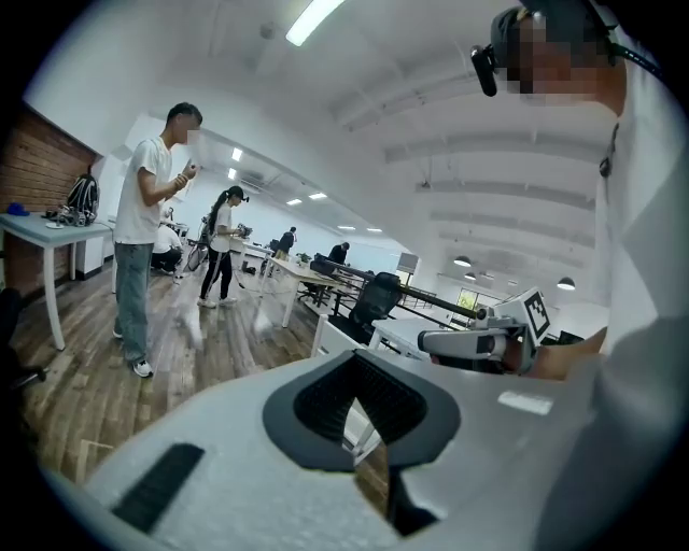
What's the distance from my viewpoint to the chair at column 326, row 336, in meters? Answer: 0.577 meters
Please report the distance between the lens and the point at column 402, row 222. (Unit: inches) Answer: 169.4 inches
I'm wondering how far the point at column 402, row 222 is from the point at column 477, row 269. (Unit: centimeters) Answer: 397.8 centimeters
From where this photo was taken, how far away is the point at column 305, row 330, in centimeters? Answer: 219.2 centimeters
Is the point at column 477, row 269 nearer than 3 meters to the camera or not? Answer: No
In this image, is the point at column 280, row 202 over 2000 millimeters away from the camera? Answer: Yes
